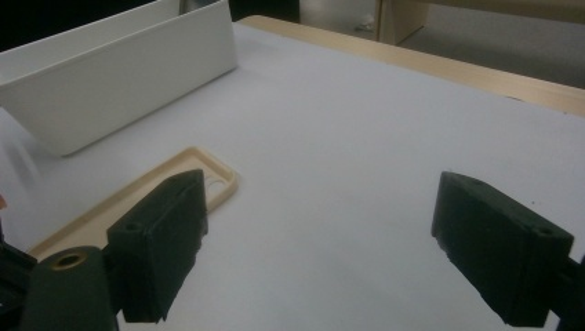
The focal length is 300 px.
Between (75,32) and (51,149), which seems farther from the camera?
(75,32)

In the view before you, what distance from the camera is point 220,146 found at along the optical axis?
315mm

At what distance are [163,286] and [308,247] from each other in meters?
0.161

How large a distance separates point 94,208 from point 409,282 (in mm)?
262

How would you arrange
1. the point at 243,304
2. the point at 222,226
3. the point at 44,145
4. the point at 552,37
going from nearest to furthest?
the point at 243,304
the point at 222,226
the point at 44,145
the point at 552,37

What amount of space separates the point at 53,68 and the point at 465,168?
0.388 meters

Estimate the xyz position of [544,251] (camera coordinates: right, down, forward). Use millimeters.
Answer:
(53, 18, 63)

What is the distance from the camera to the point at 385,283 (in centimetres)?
19.7

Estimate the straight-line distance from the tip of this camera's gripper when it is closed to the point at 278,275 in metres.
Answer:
0.119

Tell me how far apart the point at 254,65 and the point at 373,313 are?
14.45 inches

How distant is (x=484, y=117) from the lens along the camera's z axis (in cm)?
30.4

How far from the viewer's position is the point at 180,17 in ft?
1.122

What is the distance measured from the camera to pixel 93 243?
0.239m

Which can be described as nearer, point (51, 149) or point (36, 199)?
point (36, 199)

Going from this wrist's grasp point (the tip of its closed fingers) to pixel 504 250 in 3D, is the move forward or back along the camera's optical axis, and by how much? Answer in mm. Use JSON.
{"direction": "back", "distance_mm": 42}

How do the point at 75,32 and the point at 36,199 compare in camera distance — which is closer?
the point at 36,199

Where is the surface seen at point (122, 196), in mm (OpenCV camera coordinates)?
(-156, 28, 275)

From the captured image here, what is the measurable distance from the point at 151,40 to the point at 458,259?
1.183 feet

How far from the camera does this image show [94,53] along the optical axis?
0.299m

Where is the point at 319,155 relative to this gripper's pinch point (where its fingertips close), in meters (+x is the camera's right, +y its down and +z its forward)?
(0.018, -0.019, 0.179)

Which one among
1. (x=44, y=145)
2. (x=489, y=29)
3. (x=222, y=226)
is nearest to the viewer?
(x=222, y=226)

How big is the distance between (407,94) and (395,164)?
0.120 meters

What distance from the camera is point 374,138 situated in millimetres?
300

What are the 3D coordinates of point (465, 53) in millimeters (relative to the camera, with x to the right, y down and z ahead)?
(1031, -672, 1759)

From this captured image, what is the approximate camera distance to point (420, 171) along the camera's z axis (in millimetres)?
262

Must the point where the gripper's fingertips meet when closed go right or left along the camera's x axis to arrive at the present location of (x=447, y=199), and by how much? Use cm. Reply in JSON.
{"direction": "right", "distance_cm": 3.8}

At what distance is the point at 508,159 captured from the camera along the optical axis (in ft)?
0.856
